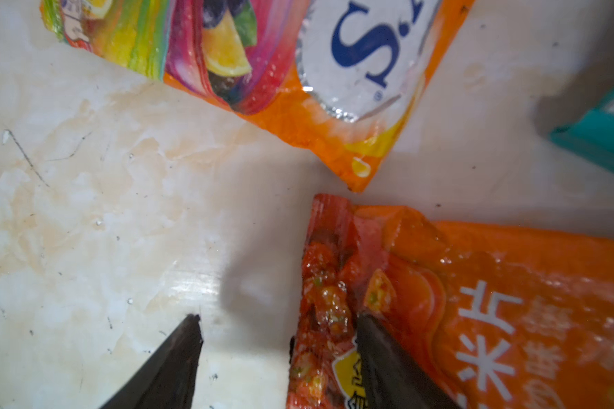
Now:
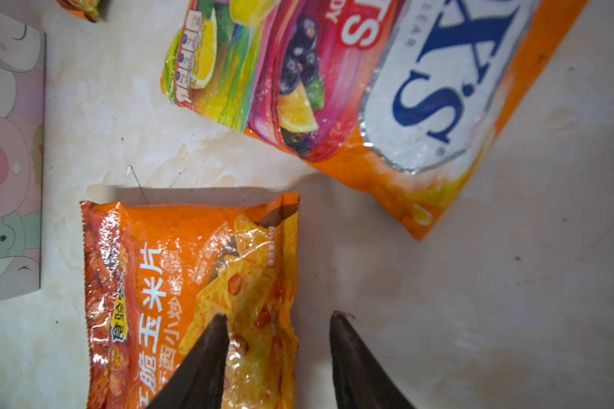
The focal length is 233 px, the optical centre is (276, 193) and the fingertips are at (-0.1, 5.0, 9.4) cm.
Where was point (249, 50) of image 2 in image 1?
out of view
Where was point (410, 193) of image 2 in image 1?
[349, 143]
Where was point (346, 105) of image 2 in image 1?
[282, 41]
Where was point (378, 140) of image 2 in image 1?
[317, 83]
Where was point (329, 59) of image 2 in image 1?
out of view
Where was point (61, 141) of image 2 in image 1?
out of view
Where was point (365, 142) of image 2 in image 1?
[304, 86]
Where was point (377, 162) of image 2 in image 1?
[316, 110]
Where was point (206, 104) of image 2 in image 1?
[108, 41]
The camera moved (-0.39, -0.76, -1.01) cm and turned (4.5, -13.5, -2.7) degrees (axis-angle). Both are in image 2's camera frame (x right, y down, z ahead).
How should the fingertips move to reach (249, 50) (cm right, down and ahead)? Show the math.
Match in image 1: out of view, so can't triangulate
Depth ≈ 9.4 cm
Right of the camera ≈ -1.1 cm
Down from the camera ≈ -5.4 cm
Offset = (right, down, depth) - fingertips = (-1.1, -5.4, 9.4) - (-0.1, 5.0, 9.4) = (-1.0, -10.4, 0.0) cm
If I closed now, would that point be between the fingertips? no
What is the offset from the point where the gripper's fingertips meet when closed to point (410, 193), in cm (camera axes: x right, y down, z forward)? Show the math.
Match in image 1: (349, 143)
Lens distortion: small, but non-square pixels can throw off triangulation
Depth ≈ 7.7 cm
Right of the camera = (x - centre x) * depth / focal length = (410 - 276) * 7.7 / 233 = 4.4 cm
Down from the camera = (y - centre y) * depth / focal length = (193 - 193) * 7.7 / 233 = 0.0 cm
Offset = (right, down, depth) - fingertips = (4.4, 0.0, 7.7) - (-0.1, 5.0, 9.4) = (4.5, -5.0, -1.7) cm
If I closed now, would that point be between the fingertips? no
